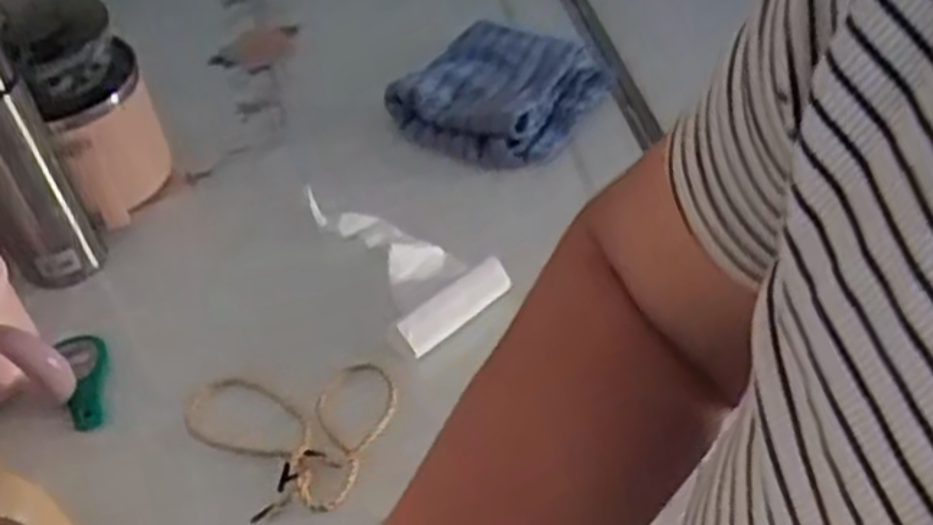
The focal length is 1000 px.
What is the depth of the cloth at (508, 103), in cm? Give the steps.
Edges: (385, 90), (606, 90)
Physical size ~ 22.2 cm
Size in pixels = 606 - 385 = 221 px
Depth = focal length * physical size / size in pixels = 1000 * 22.2 / 221 = 100.5 cm
